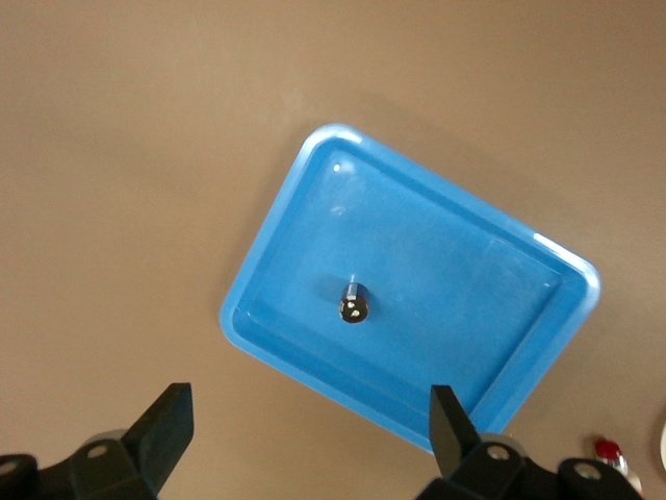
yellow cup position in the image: can't see any yellow cup
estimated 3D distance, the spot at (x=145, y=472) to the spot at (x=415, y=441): 39 centimeters
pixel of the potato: not visible
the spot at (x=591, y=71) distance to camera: 39 centimeters
